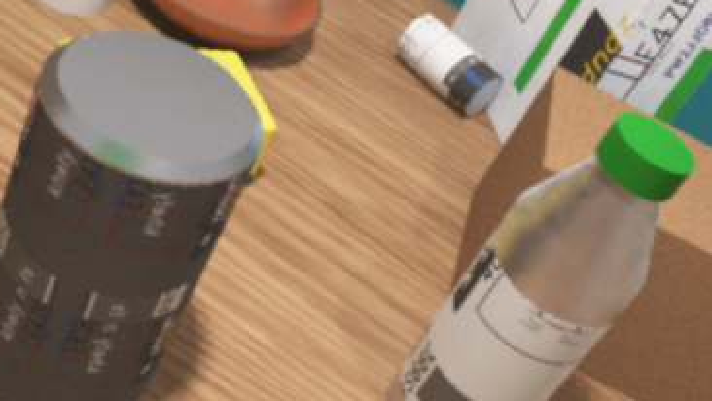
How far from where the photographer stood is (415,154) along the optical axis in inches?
21.41

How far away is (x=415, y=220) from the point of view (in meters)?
0.50

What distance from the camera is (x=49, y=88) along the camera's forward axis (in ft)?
0.89

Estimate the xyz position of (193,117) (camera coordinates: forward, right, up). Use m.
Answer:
(0.284, -0.046, 0.024)

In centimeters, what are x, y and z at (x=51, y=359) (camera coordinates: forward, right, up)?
(31.1, -9.4, -4.9)

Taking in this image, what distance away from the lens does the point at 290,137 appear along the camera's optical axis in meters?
0.51

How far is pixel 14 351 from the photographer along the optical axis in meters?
0.31

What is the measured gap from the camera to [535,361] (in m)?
0.35

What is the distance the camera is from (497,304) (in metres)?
0.34

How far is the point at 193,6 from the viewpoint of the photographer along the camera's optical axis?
0.55 m

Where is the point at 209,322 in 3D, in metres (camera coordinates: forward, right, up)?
(0.397, -0.058, -0.048)

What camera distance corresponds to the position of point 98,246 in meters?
0.28
